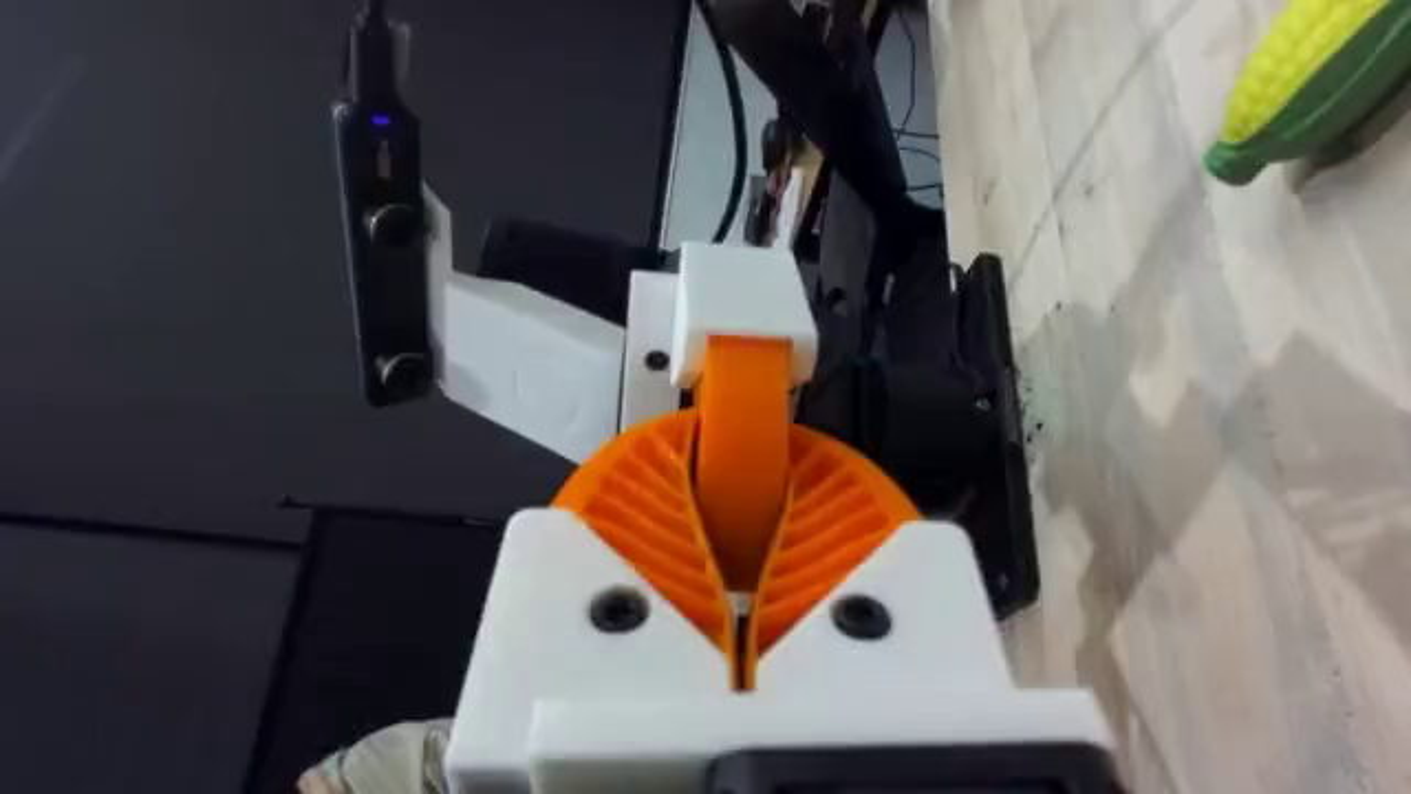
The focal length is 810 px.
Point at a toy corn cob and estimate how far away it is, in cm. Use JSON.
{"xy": [1330, 62], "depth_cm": 20.5}
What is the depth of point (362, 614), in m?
1.879
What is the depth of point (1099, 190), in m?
0.365
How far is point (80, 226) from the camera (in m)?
2.648
